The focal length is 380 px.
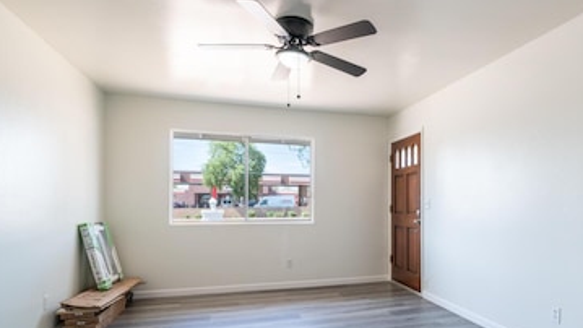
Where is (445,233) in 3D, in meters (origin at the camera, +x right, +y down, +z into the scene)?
(1.85, 0.82, 4.23)

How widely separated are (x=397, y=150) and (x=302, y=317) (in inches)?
114

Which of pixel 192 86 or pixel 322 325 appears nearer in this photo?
pixel 322 325

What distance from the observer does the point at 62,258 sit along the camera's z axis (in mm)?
4076

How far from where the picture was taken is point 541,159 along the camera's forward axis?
2800mm

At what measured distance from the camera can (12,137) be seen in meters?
3.27

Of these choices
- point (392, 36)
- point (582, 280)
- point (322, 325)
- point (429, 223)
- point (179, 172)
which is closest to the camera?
point (582, 280)

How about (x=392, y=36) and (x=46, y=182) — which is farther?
(x=46, y=182)

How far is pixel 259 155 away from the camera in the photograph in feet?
18.8

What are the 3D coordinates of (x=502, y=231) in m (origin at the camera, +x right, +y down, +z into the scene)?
(1.97, 0.62, 3.21)

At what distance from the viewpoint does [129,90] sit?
525 centimetres

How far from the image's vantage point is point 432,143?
461 cm

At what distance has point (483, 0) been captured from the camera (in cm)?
248

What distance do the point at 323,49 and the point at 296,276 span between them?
3.32 meters

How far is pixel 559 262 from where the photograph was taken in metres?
2.53

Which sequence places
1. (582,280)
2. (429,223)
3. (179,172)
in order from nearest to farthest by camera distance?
(582,280) < (429,223) < (179,172)

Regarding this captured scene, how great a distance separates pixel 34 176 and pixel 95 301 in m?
1.24

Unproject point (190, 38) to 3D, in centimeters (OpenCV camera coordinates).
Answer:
(-75, -100, 348)

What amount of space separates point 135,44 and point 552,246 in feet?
12.6

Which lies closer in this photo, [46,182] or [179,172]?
[46,182]

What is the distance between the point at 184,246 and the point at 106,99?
204cm

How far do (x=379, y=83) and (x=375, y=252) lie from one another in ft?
8.84

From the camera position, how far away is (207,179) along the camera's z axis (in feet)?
18.4
